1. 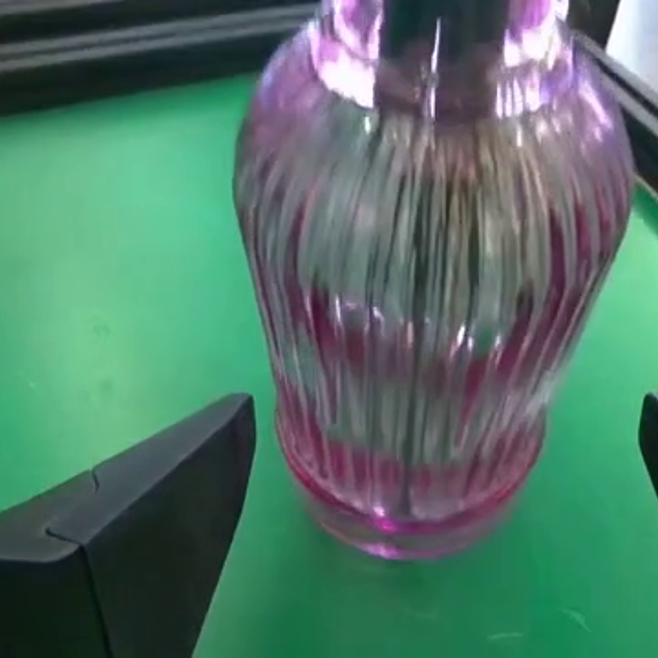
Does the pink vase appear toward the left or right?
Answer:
Right.
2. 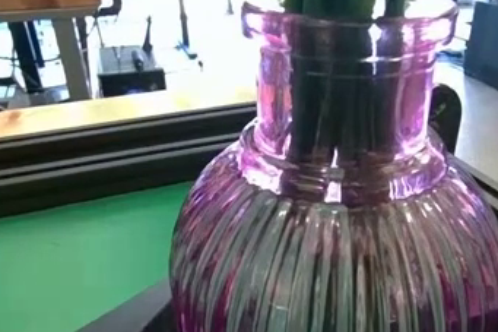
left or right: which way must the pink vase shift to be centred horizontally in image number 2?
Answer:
Left.
